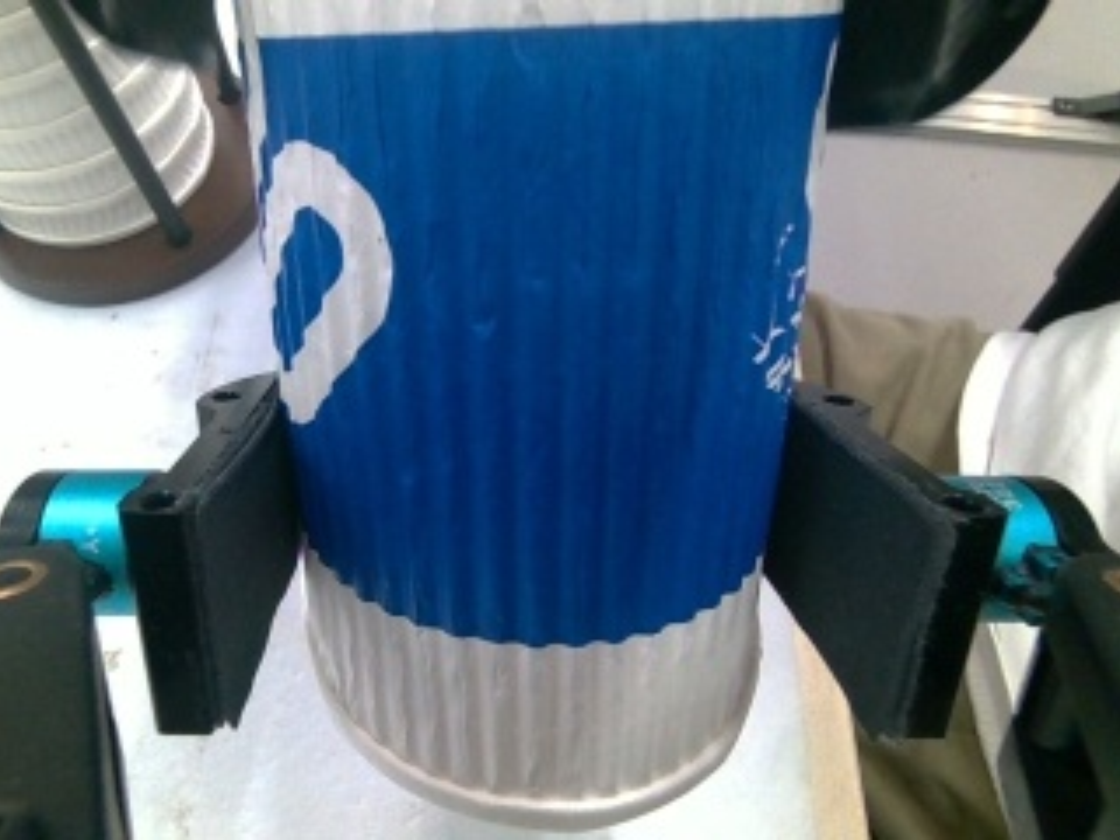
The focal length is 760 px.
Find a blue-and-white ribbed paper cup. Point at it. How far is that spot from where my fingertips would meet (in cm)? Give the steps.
Where the fingertips would meet: pixel (519, 469), depth ≈ 11.4 cm
Blue-and-white ribbed paper cup: pixel (533, 159), depth ≈ 5.7 cm
Forward = object depth − fingertip depth = 5.7 − 11.4 = -5.7 cm
Right of the fingertips ≈ -0.4 cm
Down from the fingertips ≈ -2.7 cm
Straight-line distance = √(forward² + right² + down²) = √((-5.7)² + (-0.4)² + (-2.7)²) = 6.3 cm
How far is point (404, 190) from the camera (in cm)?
6.0
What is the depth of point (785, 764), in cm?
17.3
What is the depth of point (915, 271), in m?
0.945
